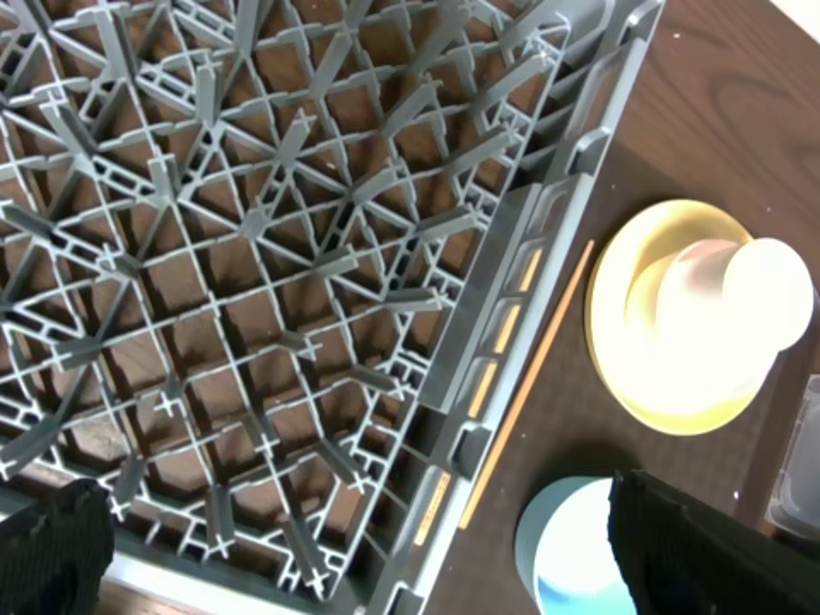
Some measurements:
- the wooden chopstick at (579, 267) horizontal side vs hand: right
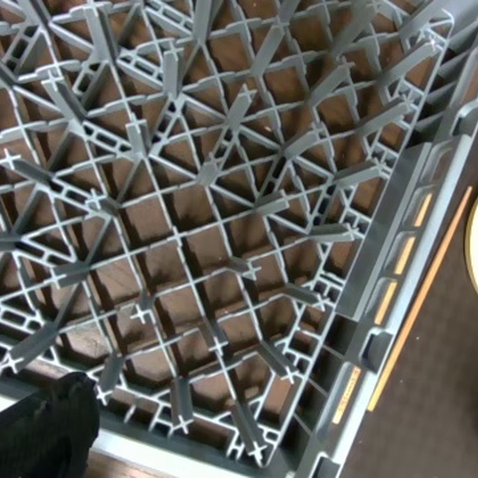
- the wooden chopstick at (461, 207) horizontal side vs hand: right
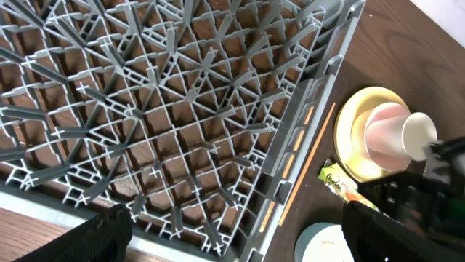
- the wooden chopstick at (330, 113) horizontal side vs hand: right
